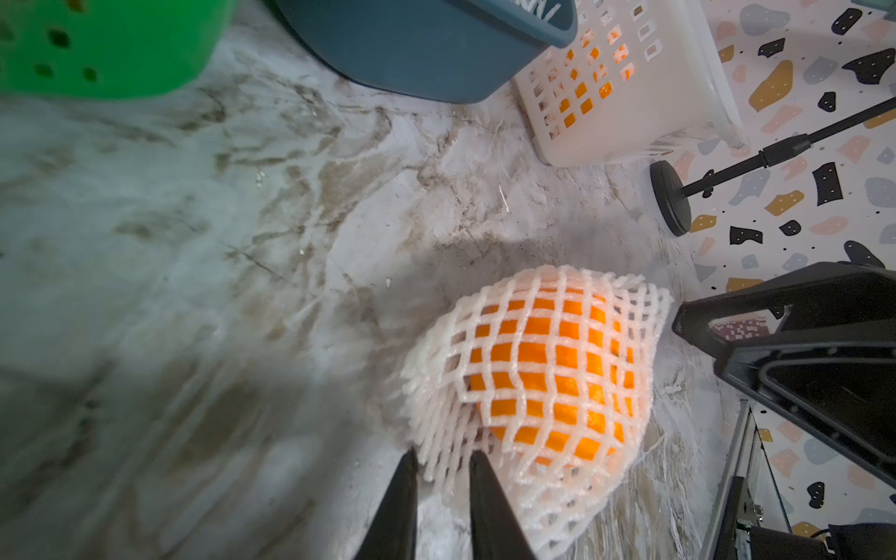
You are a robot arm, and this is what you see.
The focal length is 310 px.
<question>gripper-frame offset to the green basket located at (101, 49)? No need to be exact.</question>
<answer>7 cm left; 10 cm up; 2 cm forward</answer>
